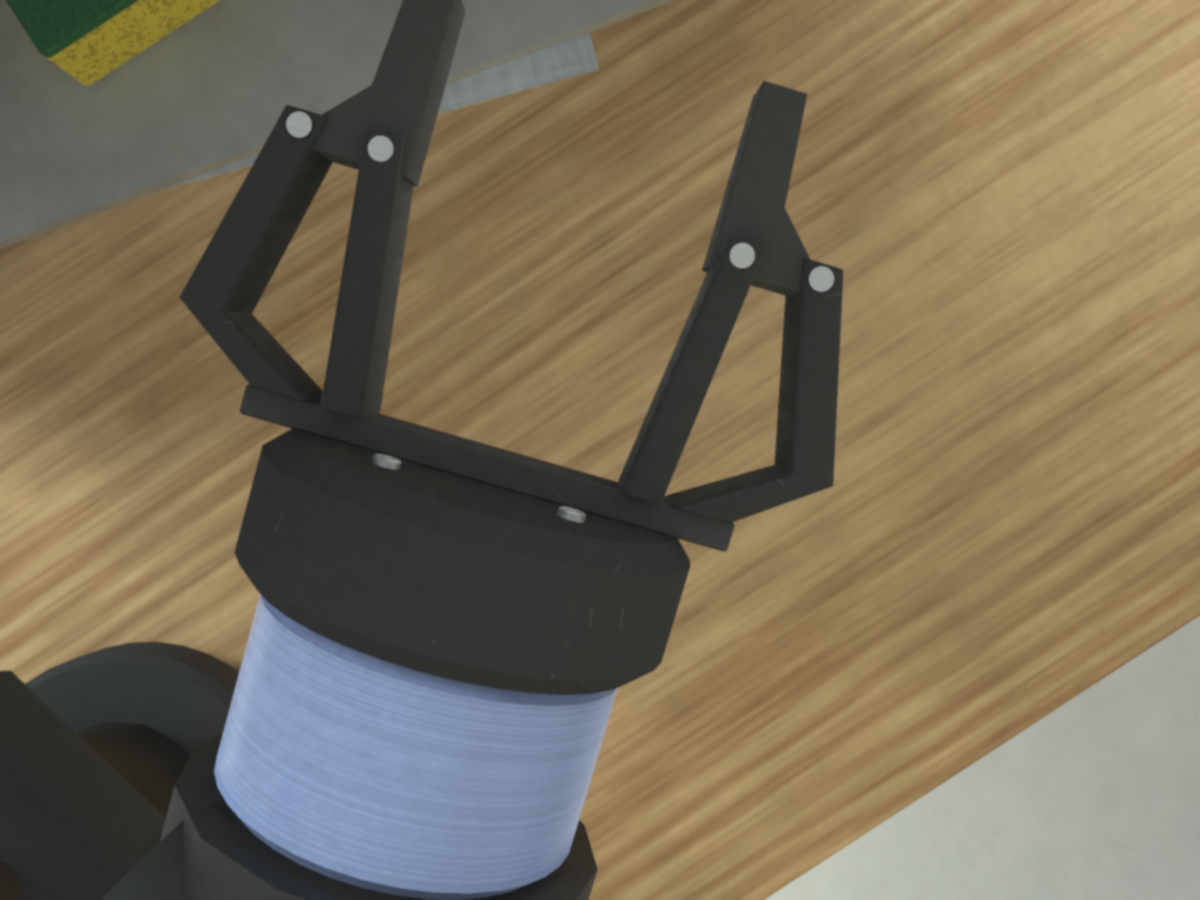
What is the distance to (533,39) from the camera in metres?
0.50

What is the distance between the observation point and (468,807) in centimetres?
18.2

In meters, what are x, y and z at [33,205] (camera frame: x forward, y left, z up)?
(0.502, 0.262, 0.113)

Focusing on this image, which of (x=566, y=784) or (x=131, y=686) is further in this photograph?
(x=131, y=686)

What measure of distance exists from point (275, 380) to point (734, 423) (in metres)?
0.33

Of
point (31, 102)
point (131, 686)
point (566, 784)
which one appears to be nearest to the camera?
point (566, 784)

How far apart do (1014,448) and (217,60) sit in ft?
1.35

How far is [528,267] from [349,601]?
35.5 centimetres

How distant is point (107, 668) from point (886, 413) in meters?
0.37

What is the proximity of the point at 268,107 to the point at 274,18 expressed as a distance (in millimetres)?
42

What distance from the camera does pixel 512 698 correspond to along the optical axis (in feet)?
0.60

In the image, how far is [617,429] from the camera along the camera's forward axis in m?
0.51

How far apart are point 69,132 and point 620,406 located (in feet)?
0.94

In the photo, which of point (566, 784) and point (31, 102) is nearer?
point (566, 784)

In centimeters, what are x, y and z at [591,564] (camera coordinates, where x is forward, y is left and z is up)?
(17.6, 0.1, -1.9)

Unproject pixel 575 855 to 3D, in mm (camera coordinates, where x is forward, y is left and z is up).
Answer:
(217, 5, -81)

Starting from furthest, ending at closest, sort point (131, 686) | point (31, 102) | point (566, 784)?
point (31, 102) > point (131, 686) > point (566, 784)

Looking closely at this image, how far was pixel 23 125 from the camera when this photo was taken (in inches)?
19.81

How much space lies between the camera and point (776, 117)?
0.647 ft

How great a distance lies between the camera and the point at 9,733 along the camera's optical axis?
1.212 feet

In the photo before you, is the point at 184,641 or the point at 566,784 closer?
the point at 566,784

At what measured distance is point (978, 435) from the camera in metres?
0.51

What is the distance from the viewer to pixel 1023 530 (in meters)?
0.51
